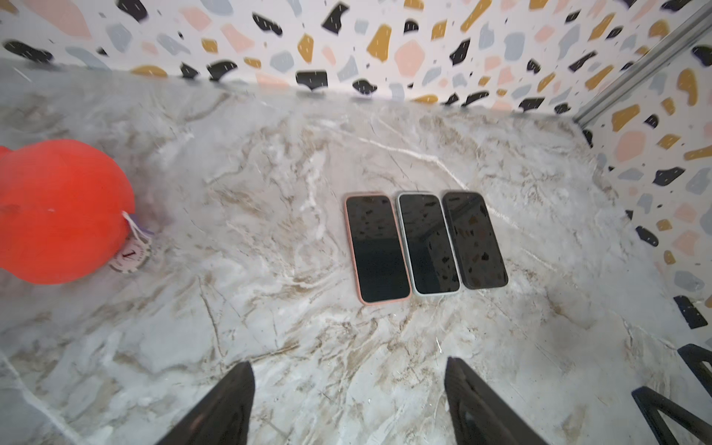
### Is it untrue that the orange plush toy is not left of the phone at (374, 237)?
yes

### Of the right or left border of the picture, which does the orange plush toy sit away from?
right

